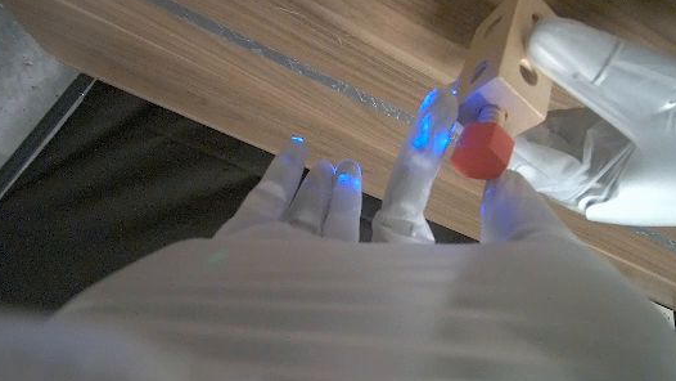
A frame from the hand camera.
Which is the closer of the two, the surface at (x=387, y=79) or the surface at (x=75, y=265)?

the surface at (x=387, y=79)

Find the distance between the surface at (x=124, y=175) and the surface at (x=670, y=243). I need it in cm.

approx. 92.8 centimetres

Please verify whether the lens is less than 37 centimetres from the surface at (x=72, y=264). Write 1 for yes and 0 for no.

0

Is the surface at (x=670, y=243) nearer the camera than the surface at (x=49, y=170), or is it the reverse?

the surface at (x=670, y=243)

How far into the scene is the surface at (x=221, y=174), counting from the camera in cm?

approx. 56.9 centimetres

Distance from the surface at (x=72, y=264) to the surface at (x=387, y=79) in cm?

approx. 55.3 centimetres

